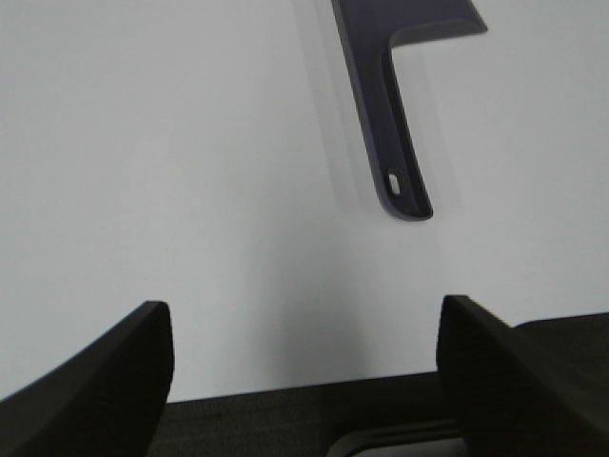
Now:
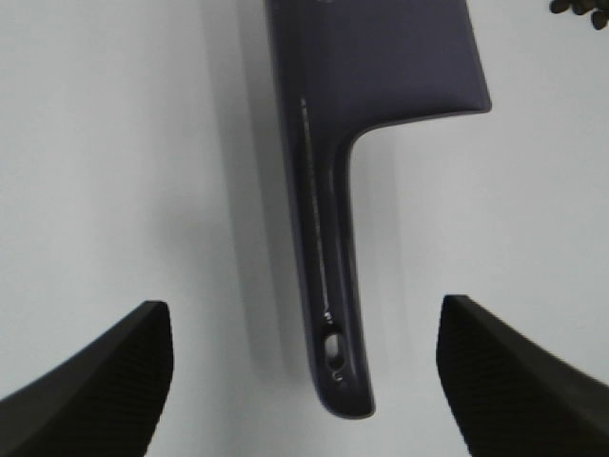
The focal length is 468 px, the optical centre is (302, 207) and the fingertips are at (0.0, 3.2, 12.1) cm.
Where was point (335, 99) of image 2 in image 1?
[375, 18]
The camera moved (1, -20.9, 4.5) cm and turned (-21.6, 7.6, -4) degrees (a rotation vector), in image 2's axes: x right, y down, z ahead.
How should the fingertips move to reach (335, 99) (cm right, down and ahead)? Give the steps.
Same point in image 1: (375, 18)
Lens distortion: small
Without the rotation = (375, 18) rotated by (21.6, -7.6, 4) degrees = (346, -227)
Disparity in y = -227 − 99 = -326 px
Pixels from centre = -227 − 207 = -434 px
Depth = (focal length × move down − pixels from centre × move ahead) ÷ disparity = (468 × (-20.9) − (-434) × 4.5) ÷ (-326) = (-9781.2 − (-1953)) ÷ (-326) = -7828.2 ÷ (-326) = 24.0 cm
Right of the camera = (x − centre x) × depth ÷ focal length = (335 − 302) × 24.0 ÷ 468 = 1.7 cm
Down from the camera = (y − centre y) × depth ÷ focal length = (99 − 207) × 24.0 ÷ 468 = -5.5 cm
Offset = (right, down, depth) − fingertips = (1.7, -5.5, 24.0) − (0.0, 3.2, 12.1) = (1.7, -8.7, 11.9) cm
Between the fingers? no
